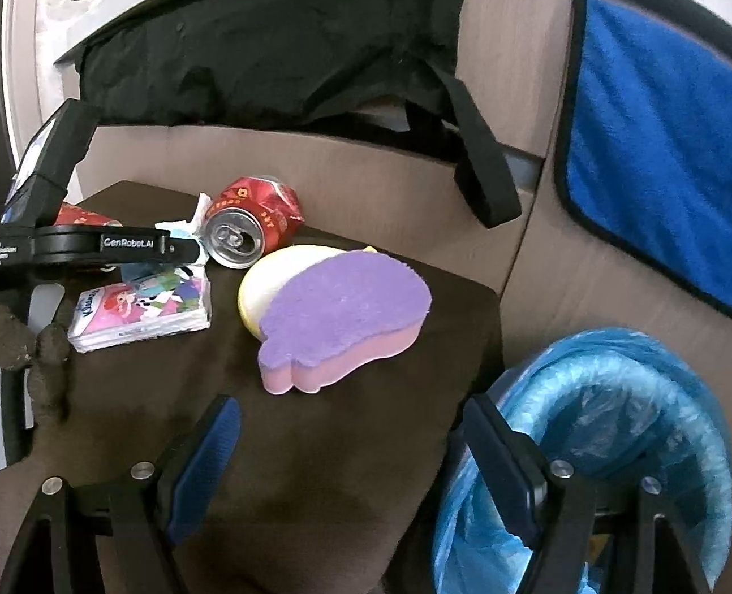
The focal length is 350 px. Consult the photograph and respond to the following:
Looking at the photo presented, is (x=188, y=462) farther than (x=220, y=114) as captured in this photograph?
No

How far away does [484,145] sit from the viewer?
202mm

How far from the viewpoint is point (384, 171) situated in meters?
0.279

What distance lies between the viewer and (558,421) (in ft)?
0.747

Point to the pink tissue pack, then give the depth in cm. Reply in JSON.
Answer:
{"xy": [145, 311], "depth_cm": 19.9}

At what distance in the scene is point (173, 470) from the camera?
6.8cm

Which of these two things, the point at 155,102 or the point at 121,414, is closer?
the point at 121,414

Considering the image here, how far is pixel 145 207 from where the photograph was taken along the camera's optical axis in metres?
0.378

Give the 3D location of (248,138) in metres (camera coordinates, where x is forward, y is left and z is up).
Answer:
(0.324, 0.122, 0.167)

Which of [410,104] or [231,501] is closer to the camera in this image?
[231,501]

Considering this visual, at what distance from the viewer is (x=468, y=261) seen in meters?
0.286

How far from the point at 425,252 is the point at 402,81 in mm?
147

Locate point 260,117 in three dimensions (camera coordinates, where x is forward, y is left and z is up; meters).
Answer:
(0.295, 0.101, 0.175)

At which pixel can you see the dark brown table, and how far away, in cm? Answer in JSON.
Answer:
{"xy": [354, 459], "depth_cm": 16.6}

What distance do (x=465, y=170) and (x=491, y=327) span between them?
12.1 cm

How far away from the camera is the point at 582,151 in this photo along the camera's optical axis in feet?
0.597

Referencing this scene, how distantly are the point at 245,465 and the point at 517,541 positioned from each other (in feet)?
0.471

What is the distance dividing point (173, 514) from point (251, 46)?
0.342m

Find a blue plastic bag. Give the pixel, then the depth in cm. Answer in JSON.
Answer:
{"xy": [637, 431], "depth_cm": 21.0}

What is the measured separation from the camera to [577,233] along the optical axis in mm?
223
